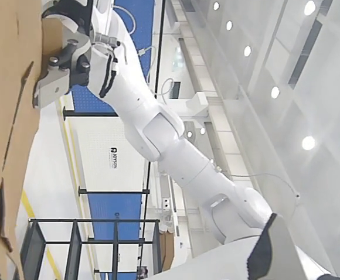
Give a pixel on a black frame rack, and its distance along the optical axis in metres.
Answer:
(74, 254), 1.956 metres

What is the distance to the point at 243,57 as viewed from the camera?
6.680 meters

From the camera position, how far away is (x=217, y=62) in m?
7.184

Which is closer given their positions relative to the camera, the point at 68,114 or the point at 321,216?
the point at 68,114

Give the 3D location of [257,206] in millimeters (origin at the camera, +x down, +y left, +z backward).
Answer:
(144, -191, -628)

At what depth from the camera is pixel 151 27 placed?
9.603 ft

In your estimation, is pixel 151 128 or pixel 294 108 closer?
pixel 151 128

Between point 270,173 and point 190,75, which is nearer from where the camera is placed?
point 270,173

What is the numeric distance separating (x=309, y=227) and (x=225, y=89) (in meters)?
3.542

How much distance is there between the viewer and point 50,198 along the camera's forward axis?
2.756 metres

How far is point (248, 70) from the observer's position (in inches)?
258.12

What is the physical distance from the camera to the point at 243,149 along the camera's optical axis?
20.191 ft

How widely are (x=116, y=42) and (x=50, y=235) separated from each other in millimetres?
2579

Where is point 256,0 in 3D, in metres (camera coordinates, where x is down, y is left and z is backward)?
(-2.616, -1.620, -6.237)

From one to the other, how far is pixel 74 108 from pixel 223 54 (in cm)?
462.8

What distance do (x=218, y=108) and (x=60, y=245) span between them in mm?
4917

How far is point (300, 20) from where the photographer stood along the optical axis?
205.52 inches

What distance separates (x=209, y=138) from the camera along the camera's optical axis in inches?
259.38
